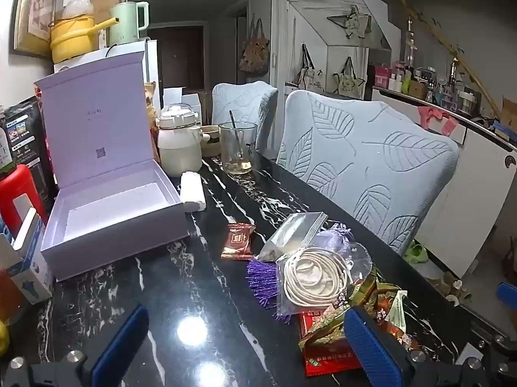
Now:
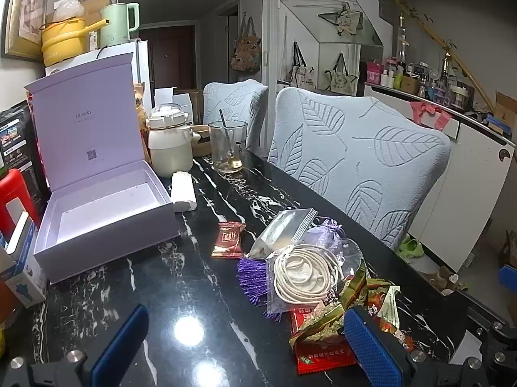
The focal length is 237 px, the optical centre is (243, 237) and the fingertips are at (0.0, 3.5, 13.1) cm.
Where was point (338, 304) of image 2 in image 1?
[348, 307]
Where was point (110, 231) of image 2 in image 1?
[118, 230]
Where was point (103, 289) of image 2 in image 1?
[111, 288]
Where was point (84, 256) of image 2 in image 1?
[91, 254]
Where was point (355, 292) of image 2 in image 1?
[365, 296]
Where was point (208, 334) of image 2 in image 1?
[217, 335]
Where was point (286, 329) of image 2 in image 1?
[295, 331]
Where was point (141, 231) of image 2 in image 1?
[150, 231]
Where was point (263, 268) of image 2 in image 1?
[273, 270]
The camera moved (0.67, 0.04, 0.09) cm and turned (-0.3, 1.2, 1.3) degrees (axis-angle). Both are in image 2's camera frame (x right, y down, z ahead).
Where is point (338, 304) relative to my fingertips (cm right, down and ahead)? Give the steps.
In image 1: (348, 307)
Lens distortion: too large to triangulate
Depth by eye ≈ 18.4 cm
Right of the camera ≈ 8.1 cm
Down from the camera ≈ 5.7 cm
Offset = (right, down, depth) − fingertips = (8.1, 5.7, 18.4) − (0.0, 3.5, 13.1) = (8.1, 2.2, 5.3) cm
Between the fingers? no
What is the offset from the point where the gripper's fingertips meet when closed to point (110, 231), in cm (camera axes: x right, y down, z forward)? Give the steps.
In image 1: (118, 230)
Lens distortion: too large to triangulate
Depth by eye ≈ 27.9 cm
Right of the camera ≈ -17.7 cm
Down from the camera ≈ -0.7 cm
Offset = (right, down, depth) − fingertips = (-17.7, -0.7, 27.9) − (0.0, 3.5, 13.1) = (-17.7, -4.2, 14.8) cm
Between the fingers? no
